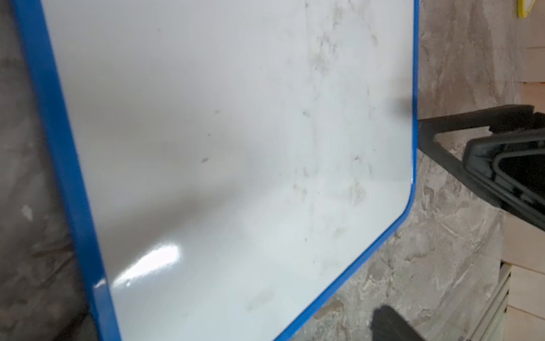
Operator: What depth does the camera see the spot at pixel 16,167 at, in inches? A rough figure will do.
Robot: 3 inches
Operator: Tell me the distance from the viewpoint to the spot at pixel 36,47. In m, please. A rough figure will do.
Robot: 0.07 metres
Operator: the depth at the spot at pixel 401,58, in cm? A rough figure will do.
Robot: 21 centimetres
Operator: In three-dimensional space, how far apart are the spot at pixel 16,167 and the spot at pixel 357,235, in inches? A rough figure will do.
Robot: 7 inches
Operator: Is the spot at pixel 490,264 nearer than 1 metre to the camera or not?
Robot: yes
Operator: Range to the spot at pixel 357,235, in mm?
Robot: 207 millimetres
